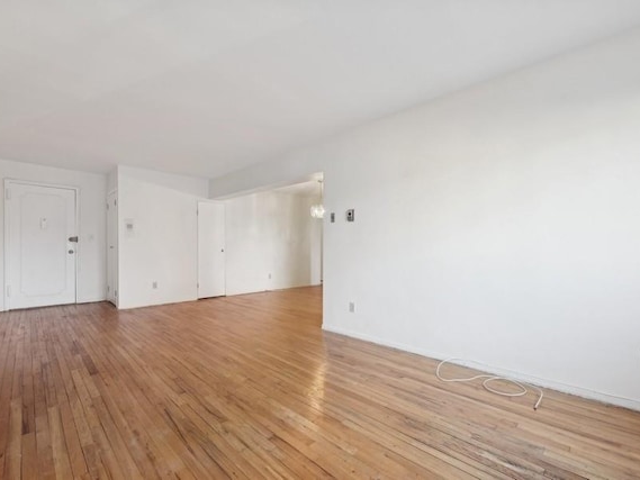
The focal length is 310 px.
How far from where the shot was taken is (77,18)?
1763mm

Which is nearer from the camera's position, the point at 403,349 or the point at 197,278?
the point at 403,349

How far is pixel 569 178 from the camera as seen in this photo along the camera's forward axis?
2299 millimetres

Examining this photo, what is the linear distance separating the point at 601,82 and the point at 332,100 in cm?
195

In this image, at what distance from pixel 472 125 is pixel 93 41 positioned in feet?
9.53

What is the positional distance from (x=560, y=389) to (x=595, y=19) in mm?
2461

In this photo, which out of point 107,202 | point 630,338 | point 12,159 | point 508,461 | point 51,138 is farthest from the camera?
point 107,202

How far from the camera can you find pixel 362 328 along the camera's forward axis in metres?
3.58

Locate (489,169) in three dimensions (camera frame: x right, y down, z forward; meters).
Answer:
(1.41, -0.59, 2.66)

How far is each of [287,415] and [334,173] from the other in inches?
108

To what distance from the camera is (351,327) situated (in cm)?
370

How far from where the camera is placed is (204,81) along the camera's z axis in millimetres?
2505

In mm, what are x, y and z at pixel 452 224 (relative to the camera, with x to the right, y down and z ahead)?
(1193, -142, 2870)

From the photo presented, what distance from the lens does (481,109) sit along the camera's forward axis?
8.88 ft

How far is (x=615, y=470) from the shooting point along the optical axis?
60.8 inches

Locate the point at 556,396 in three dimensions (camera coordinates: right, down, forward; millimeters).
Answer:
(1663, 1104, 2273)

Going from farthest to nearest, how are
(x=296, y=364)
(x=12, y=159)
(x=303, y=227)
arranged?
(x=303, y=227) → (x=12, y=159) → (x=296, y=364)

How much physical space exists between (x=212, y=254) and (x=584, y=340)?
18.8 feet

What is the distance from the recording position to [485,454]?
1632 millimetres

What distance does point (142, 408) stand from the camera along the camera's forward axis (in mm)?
2012

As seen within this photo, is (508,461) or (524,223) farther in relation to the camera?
(524,223)

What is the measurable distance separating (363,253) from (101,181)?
5306 mm

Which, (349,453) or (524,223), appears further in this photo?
(524,223)
